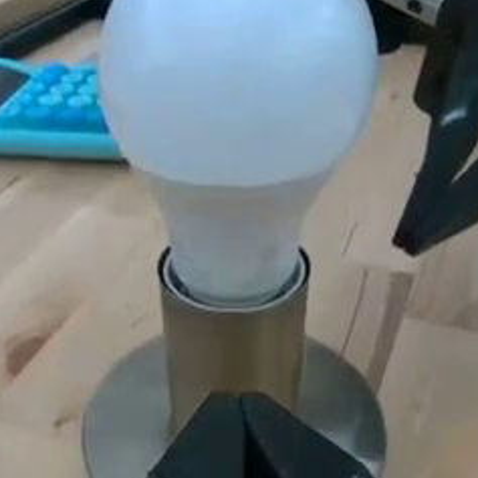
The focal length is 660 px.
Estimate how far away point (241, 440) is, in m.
0.09
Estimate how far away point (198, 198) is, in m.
0.13
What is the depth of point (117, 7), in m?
0.12
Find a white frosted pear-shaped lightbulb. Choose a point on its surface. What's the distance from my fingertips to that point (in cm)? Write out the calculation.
Where the fingertips would meet: at (242, 429), depth ≈ 11.0 cm
White frosted pear-shaped lightbulb: at (239, 59), depth ≈ 11.4 cm
Forward = object depth − fingertip depth = 11.4 − 11.0 = 0.4 cm
Right of the fingertips ≈ 0.0 cm
Down from the fingertips ≈ -6.4 cm
Total distance = √(forward² + right² + down²) = √(0.4² + 0.0² + (-6.4)²) = 6.4 cm
